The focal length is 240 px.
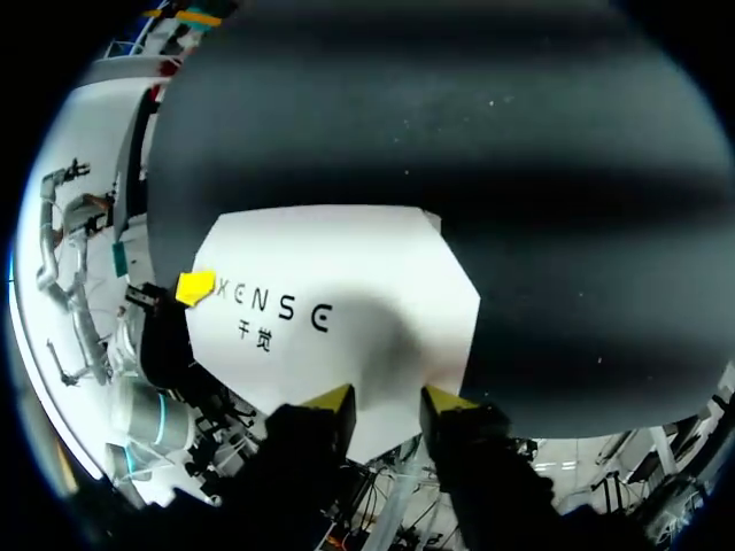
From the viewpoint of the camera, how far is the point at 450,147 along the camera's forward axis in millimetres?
134

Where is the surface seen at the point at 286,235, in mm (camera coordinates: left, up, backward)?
(66, 39, -150)

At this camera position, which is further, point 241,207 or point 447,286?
point 241,207

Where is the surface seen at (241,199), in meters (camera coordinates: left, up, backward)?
(0.155, 0.104, -0.214)

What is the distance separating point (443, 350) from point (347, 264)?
0.07m

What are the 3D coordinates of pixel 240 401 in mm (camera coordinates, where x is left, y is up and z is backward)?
(1611, -1199, -2157)

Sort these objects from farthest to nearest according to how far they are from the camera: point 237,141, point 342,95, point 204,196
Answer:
point 204,196 > point 237,141 > point 342,95

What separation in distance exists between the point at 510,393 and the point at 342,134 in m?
0.25

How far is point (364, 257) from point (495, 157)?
107mm

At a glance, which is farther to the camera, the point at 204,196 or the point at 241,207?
the point at 204,196

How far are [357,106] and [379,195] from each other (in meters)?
0.08

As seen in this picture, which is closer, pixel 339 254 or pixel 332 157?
pixel 339 254

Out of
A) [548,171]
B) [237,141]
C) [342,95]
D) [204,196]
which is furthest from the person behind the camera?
[204,196]

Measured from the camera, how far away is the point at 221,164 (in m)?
0.21

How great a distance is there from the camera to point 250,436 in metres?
2.37

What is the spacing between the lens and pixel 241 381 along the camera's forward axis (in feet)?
0.52

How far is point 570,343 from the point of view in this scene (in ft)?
0.46

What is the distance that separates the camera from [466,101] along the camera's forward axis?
0.12 metres

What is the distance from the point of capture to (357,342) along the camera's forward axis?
0.13 m

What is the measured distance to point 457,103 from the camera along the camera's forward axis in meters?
0.12

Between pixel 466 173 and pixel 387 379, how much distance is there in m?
0.14

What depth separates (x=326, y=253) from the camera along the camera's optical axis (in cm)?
13.7
